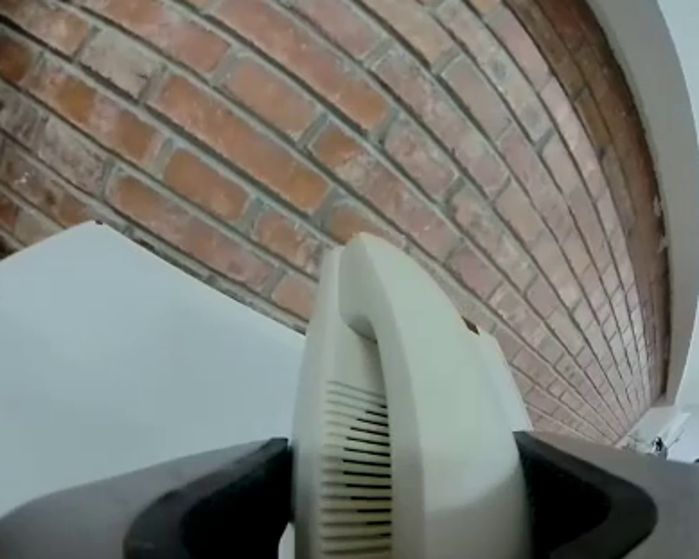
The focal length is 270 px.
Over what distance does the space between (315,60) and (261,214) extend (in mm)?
185

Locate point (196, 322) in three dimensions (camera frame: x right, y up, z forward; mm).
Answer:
(-156, -41, 263)

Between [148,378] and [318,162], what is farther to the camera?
[318,162]

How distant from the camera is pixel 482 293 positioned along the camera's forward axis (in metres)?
0.421

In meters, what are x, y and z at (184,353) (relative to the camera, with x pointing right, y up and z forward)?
(-0.147, -0.061, 0.222)

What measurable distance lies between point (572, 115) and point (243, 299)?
0.577m

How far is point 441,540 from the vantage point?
4.7 centimetres

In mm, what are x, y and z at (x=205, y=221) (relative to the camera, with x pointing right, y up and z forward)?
(-170, 69, 311)

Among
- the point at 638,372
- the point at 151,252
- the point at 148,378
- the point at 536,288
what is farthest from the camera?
the point at 638,372

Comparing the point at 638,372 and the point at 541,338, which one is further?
the point at 638,372

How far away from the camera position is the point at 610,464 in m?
0.044

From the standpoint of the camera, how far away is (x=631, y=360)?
69.7 cm

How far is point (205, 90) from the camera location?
0.258 metres

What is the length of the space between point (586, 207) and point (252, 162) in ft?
1.833

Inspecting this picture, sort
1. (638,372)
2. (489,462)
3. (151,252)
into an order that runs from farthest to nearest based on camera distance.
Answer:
(638,372), (151,252), (489,462)

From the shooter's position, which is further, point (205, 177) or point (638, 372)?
point (638, 372)

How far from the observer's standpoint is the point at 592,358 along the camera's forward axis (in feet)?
1.968

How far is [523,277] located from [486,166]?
0.711 ft

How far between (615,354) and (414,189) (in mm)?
942

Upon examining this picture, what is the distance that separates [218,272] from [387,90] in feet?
0.974

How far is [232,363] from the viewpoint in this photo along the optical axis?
9.87 inches

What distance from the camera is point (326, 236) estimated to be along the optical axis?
0.343 meters

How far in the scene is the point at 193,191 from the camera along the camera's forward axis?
0.971 ft
